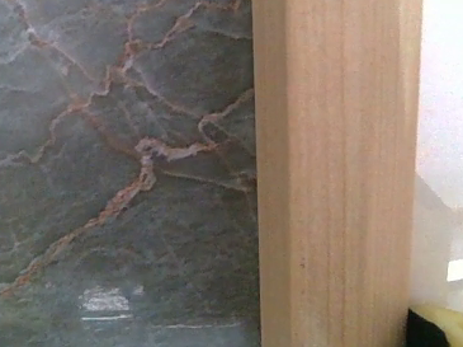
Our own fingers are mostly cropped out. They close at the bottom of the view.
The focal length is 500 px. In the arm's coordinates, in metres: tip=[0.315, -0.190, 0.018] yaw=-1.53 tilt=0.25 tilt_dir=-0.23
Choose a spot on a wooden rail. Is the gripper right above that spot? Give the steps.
Wooden rail: at (334, 146)
Spot straight below the gripper: (174, 311)
Offset right in the image ≈ 0.025 m
Offset up in the image ≈ 0.036 m
Image right, in the arm's axes = (cos(yaw), sin(yaw)) = (cos(-1.53), sin(-1.53)) = (0.041, -0.999)
Image up, in the arm's axes = (-sin(yaw), cos(yaw)) = (0.999, 0.041)
Move = offset right × image right + offset up × image up = 0.025 × (0.041, -0.999) + 0.036 × (0.999, 0.041) = (0.037, -0.023) m
New position = tip + move = (0.315, -0.190) + (0.037, -0.023) = (0.352, -0.213) m
Distance to move = √(0.037² + (-0.023)²) = 0.044 m
Lined up (within 0.02 m)? 0.044 ≥ 0.02, so no
